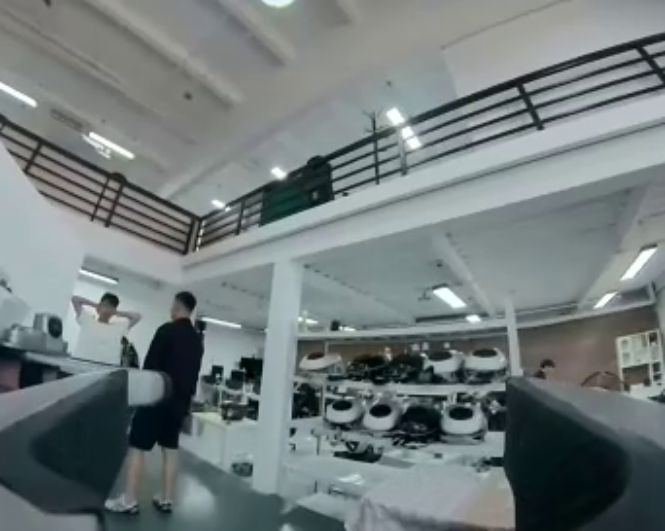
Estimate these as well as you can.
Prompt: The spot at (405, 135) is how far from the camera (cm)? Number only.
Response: 308.4

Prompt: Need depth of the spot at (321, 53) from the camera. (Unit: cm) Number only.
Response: 430.5

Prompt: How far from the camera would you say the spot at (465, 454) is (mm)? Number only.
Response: 1798

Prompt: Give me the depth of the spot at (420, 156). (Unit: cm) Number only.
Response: 301.1

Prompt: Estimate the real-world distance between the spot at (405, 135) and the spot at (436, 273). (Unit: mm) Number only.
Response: 2053

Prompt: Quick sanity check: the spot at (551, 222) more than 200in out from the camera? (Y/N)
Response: N

